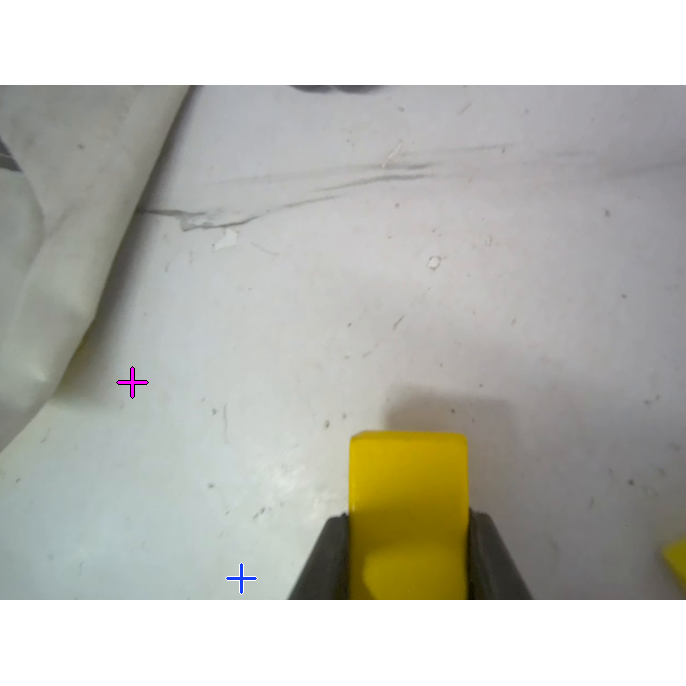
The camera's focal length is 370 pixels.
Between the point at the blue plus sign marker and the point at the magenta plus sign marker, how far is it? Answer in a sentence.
Measured in 3D, the distance from the point at the magenta plus sign marker to the point at the blue plus sign marker is 7.6 centimeters.
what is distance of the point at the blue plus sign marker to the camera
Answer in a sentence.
The distance from the camera to the point at the blue plus sign marker comes out to 13.1 centimeters.
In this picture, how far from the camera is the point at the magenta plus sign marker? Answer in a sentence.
The distance between the lens and the point at the magenta plus sign marker is 15.0 centimeters.
